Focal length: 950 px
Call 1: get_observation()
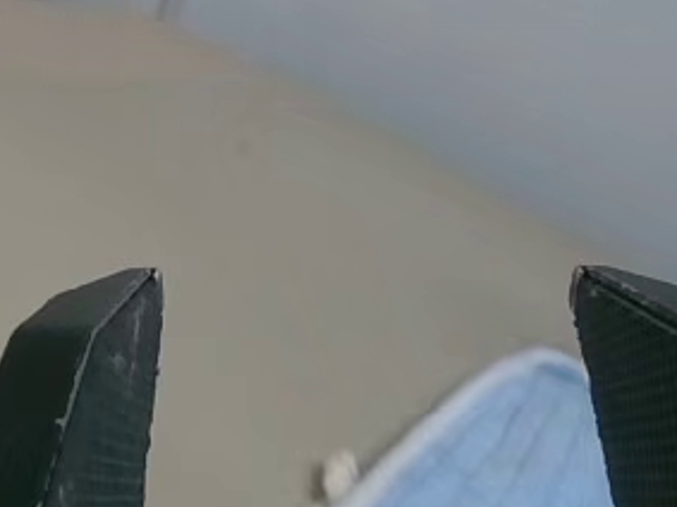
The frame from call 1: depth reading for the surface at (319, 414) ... 30.8cm.
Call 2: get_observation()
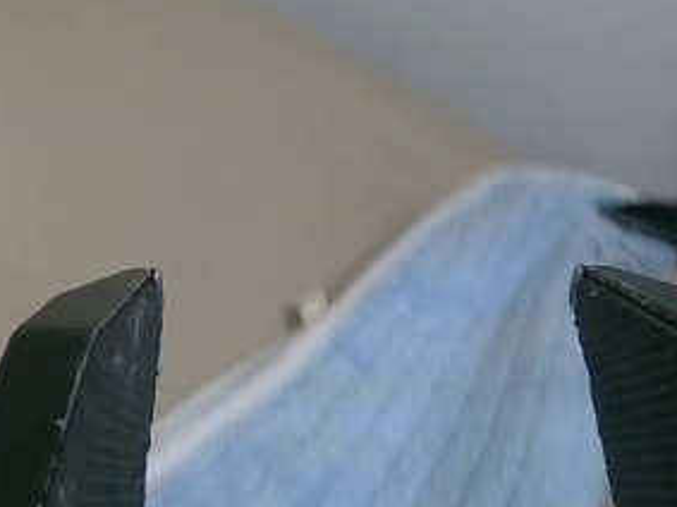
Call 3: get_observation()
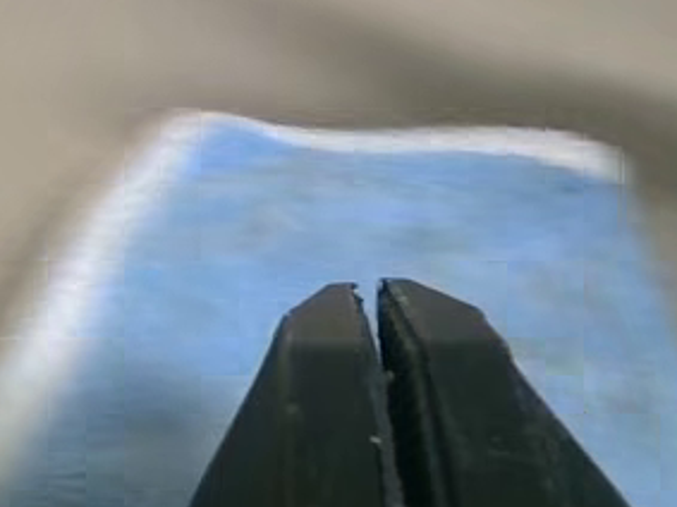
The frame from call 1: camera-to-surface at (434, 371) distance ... 37.8cm.
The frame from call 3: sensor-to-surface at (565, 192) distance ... 28.4cm.
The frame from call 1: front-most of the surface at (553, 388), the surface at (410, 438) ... The surface at (410, 438).
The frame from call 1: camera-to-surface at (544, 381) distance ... 41.1cm.
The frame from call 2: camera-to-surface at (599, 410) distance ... 10.5cm.
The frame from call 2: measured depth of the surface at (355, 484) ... 24.9cm.
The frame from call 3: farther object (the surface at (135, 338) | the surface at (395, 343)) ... The surface at (135, 338).
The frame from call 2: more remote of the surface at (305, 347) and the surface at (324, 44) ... The surface at (324, 44).
